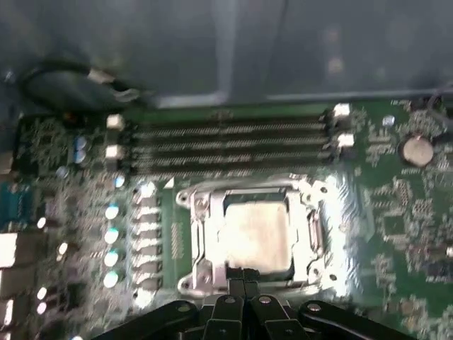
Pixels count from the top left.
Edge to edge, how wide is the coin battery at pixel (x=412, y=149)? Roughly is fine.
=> about 2 cm
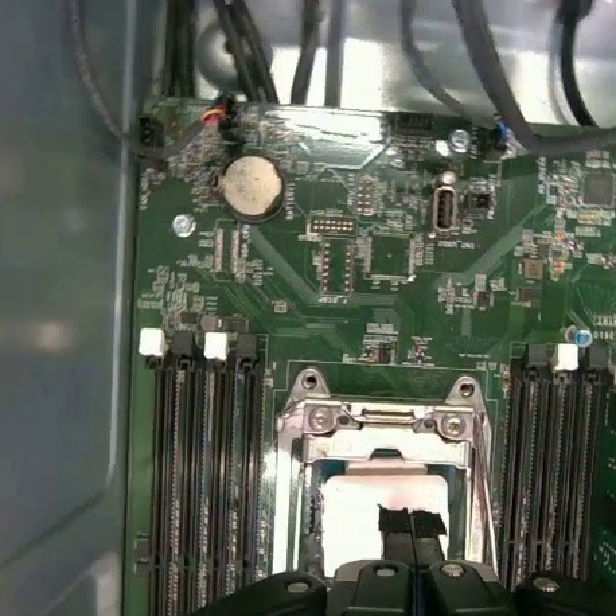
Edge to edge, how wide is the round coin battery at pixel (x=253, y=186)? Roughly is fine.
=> about 2 cm
